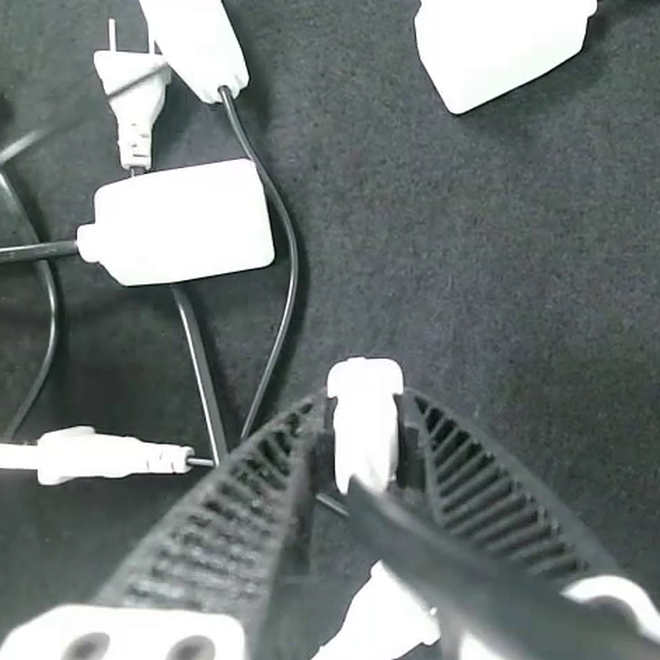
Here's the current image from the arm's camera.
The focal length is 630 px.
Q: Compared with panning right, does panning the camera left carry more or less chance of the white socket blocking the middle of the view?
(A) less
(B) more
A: (B) more
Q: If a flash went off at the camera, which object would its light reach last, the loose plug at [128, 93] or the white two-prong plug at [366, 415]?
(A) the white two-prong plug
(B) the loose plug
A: (B) the loose plug
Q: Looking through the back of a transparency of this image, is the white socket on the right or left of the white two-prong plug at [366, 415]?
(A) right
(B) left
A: (A) right
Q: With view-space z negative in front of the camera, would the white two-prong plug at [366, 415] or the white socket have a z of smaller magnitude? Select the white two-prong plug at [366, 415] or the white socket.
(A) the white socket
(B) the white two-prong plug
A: (B) the white two-prong plug
